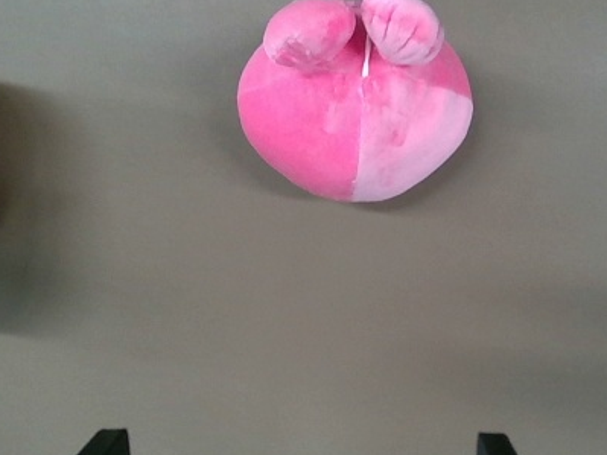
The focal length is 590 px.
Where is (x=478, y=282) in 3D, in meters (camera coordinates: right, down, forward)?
(0.170, 0.053, 0.560)

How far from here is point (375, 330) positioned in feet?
1.918

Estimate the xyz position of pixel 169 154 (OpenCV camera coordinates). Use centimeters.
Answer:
(-12.7, -7.0, 57.6)

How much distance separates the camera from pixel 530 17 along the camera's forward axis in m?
0.504

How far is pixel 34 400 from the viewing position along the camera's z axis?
655 mm

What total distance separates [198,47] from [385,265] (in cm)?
26.9

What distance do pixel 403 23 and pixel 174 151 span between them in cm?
29.4

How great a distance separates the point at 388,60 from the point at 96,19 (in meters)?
0.315

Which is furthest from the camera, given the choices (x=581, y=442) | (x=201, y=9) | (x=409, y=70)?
(x=581, y=442)

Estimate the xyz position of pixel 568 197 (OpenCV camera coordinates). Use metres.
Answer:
(0.247, -0.028, 0.531)

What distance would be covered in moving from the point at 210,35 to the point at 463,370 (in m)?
0.404

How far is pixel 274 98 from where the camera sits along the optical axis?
0.434 m

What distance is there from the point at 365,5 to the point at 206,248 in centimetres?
30.8

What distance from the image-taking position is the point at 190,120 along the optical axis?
567mm

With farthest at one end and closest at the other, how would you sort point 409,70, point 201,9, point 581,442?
point 581,442, point 201,9, point 409,70

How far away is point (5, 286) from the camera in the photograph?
0.630m

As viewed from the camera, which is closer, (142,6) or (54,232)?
(142,6)

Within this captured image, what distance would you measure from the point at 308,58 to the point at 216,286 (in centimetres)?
29.5

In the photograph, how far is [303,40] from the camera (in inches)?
13.97

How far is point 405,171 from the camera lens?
450 mm

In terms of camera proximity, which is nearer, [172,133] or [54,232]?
[172,133]

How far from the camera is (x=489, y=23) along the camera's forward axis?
510 millimetres

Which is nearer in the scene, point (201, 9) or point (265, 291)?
point (201, 9)
